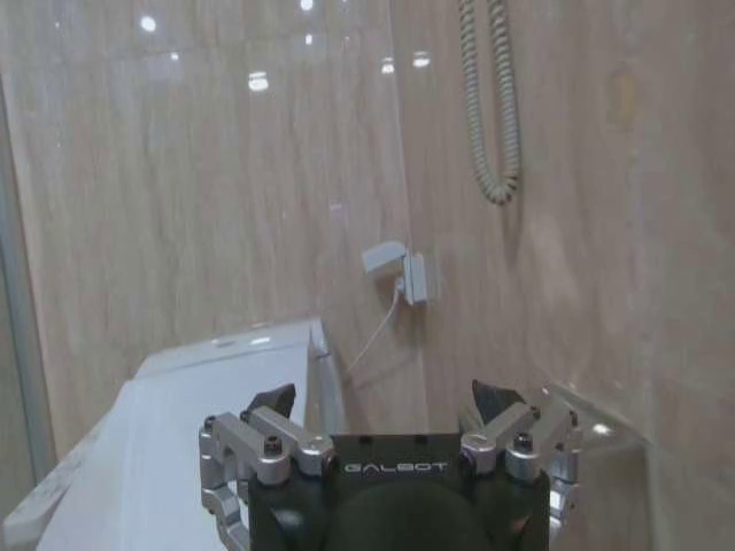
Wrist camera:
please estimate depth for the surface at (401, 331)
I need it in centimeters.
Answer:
roughly 103.5 centimeters
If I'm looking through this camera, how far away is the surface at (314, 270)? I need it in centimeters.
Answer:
roughly 103.0 centimeters
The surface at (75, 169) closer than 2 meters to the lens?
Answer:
yes
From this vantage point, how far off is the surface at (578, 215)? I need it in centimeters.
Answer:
roughly 33.8 centimeters
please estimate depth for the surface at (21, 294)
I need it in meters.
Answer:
roughly 0.959 meters
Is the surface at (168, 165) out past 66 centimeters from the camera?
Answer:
yes
